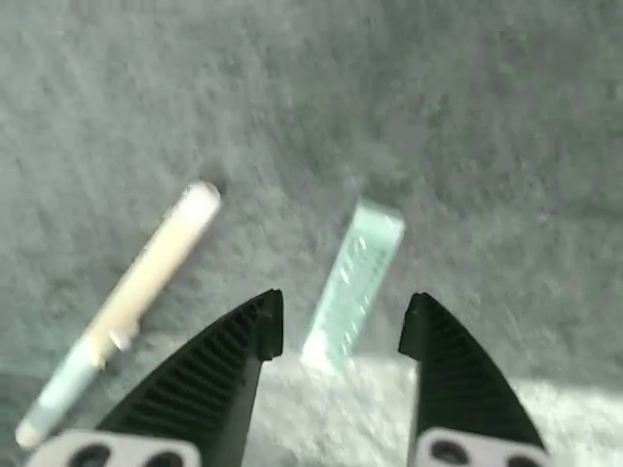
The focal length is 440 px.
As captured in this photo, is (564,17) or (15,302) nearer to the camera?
(564,17)

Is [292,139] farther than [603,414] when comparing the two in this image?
No

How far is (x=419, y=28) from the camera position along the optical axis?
0.438ft

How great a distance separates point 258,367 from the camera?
113mm

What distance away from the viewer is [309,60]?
13.8cm

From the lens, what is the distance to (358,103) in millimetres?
141

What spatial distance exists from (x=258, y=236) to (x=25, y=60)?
0.313ft

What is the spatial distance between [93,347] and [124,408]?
0.094m

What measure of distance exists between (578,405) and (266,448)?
0.125 metres

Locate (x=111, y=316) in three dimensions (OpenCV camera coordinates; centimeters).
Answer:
(-7.7, 3.0, 16.1)

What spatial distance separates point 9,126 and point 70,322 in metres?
0.075

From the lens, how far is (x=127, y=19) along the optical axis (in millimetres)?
138

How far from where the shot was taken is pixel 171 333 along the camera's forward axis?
0.561ft

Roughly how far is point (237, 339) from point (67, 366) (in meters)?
0.100

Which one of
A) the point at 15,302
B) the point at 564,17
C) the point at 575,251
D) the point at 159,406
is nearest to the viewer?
the point at 159,406

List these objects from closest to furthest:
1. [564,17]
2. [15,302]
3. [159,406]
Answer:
[159,406] < [564,17] < [15,302]

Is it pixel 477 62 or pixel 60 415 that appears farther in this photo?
pixel 60 415

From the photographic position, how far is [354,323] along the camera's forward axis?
0.148m

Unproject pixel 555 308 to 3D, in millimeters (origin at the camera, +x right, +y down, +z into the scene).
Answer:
(84, 27, 158)

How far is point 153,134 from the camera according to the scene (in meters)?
0.148

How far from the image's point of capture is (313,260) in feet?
0.519

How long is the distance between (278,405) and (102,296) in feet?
0.265

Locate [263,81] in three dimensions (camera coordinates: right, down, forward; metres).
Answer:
(-0.019, -0.049, 0.141)
